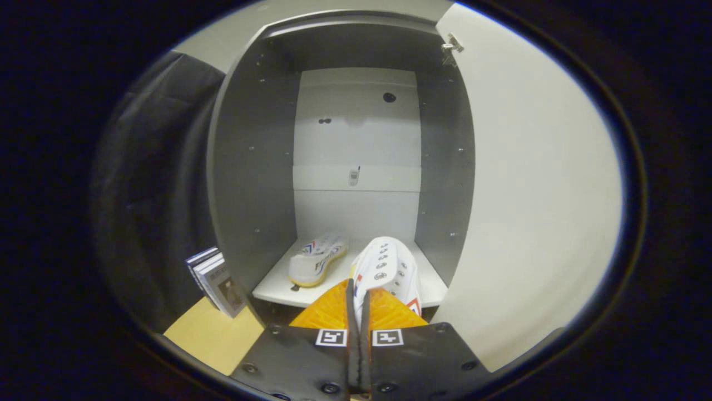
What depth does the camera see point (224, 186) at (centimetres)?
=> around 19.6 centimeters
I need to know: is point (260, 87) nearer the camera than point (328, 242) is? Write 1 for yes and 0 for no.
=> 1
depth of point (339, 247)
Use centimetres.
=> around 37.1 centimeters
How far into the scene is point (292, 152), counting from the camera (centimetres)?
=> around 44.4 centimeters
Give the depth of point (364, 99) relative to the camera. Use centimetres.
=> around 42.1 centimeters
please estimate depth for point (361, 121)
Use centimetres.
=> around 43.6 centimeters
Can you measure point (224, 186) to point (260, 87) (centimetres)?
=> around 21.5 centimeters
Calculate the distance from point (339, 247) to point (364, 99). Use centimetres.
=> around 44.2 centimeters
